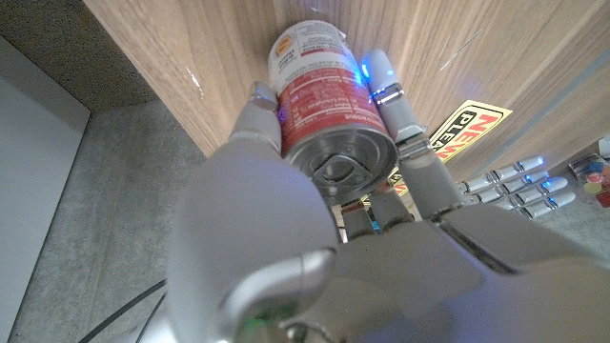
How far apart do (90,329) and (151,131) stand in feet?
2.432

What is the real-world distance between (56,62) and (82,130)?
10.53 inches

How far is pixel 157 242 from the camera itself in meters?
0.773

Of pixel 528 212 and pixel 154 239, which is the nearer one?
pixel 528 212

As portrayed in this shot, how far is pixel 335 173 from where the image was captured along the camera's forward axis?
0.109 meters

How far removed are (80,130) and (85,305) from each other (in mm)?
768

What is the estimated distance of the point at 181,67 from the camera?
0.158 meters

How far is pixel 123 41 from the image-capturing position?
13.8cm

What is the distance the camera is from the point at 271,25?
14.8cm

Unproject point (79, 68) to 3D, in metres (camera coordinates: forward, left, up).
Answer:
(0.927, 0.994, 0.460)

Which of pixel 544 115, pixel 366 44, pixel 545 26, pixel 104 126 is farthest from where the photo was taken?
pixel 104 126

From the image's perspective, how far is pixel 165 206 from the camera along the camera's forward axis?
837 mm

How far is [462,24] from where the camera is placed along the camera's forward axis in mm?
177

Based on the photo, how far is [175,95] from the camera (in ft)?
0.572

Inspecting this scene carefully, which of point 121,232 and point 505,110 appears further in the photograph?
point 121,232

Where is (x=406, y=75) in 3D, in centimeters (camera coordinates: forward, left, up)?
(20.8, -9.9, 9.6)

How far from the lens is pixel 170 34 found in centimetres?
14.0

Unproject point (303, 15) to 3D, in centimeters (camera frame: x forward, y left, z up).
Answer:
(14.7, 0.2, 10.6)

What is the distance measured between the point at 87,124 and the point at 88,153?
189mm

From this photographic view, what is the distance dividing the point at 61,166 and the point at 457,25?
1.368m

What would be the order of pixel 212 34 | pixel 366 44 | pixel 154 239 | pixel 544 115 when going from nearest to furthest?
pixel 212 34 → pixel 366 44 → pixel 544 115 → pixel 154 239

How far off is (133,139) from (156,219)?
1.449 ft

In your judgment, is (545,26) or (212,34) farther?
(545,26)
